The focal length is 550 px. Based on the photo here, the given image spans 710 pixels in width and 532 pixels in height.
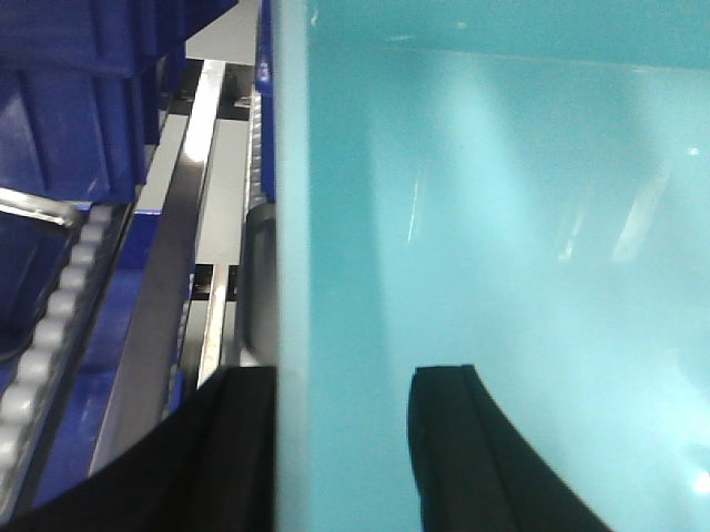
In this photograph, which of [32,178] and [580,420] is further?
[32,178]

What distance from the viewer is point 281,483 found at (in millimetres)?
95

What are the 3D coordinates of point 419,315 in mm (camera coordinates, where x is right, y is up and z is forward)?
(32, -30, 225)

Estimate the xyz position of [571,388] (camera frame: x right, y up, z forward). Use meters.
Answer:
(0.084, -0.054, 0.201)

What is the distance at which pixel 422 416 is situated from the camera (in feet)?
0.308

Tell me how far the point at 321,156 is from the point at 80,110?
40.1 centimetres

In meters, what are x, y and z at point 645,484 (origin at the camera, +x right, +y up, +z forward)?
(0.108, -0.087, 0.197)

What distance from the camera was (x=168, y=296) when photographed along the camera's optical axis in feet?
1.660

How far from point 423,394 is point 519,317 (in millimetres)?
118

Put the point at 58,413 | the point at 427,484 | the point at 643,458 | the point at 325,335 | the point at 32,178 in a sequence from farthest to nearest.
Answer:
the point at 32,178
the point at 58,413
the point at 325,335
the point at 643,458
the point at 427,484

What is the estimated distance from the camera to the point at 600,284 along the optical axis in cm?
20.7

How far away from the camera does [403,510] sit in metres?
0.235

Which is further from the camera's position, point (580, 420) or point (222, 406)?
point (580, 420)

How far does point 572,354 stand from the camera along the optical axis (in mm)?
202

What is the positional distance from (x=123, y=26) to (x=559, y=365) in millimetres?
462

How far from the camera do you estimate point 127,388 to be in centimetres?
42.3

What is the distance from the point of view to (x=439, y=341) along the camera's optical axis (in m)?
0.221

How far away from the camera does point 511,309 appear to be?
205 millimetres

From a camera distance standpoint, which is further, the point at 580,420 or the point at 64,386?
the point at 64,386

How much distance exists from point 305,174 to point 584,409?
0.444 ft

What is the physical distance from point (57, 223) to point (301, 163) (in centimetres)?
53.8

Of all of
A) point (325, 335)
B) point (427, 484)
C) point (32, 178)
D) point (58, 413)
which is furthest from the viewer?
point (32, 178)

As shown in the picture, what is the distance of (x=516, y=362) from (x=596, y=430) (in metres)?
0.036
